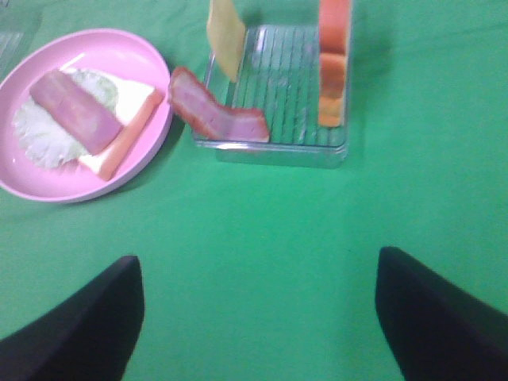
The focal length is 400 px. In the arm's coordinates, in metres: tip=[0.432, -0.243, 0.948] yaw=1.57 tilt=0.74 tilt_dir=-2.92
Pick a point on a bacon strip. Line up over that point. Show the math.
Bacon strip: pixel (219, 122)
Spot straight below the gripper: (300, 305)
Gap right in the picture ≈ -0.068 m
Gap up in the picture ≈ 0.165 m
Picture right, in the arm's axes = (cos(yaw), sin(yaw)) = (cos(1.57), sin(1.57)) = (0.001, 1.000)
Picture up, in the arm's axes = (-sin(yaw), cos(yaw)) = (-1.000, 0.001)
Move = gap right · picture right + gap up · picture up = -0.068 · (0.001, 1.000) + 0.165 · (-1.000, 0.001) = (-0.165, -0.068) m
New position = tip + move = (0.432, -0.243) + (-0.165, -0.068) = (0.267, -0.311) m
Distance to move = √((-0.165)² + (-0.068)²) = 0.178 m
Already lined up (within 0.02 m)? 0.178 ≥ 0.02, so no
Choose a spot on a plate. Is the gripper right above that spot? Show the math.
Plate: pixel (117, 51)
Spot straight below the gripper: (300, 305)
Gap right in the picture ≈ -0.199 m
Gap up in the picture ≈ 0.280 m
Picture right, in the arm's axes = (cos(yaw), sin(yaw)) = (cos(1.57), sin(1.57)) = (0.001, 1.000)
Picture up, in the arm's axes = (-sin(yaw), cos(yaw)) = (-1.000, 0.001)
Move = gap right · picture right + gap up · picture up = -0.199 · (0.001, 1.000) + 0.280 · (-1.000, 0.001) = (-0.280, -0.199) m
New position = tip + move = (0.432, -0.243) + (-0.280, -0.199) = (0.152, -0.442) m
Distance to move = √((-0.280)² + (-0.199)²) = 0.344 m
Lined up (within 0.02 m)? 0.344 ≥ 0.02, so no
